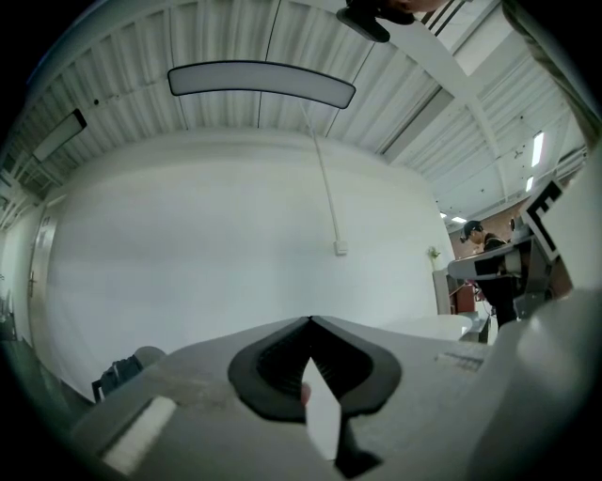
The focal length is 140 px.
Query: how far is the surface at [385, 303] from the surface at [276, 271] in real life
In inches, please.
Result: about 31.4 inches
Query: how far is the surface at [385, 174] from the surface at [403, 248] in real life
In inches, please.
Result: about 34.9 inches
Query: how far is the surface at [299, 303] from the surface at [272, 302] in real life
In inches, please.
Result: about 5.9 inches
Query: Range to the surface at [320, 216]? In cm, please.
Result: about 95.5 centimetres
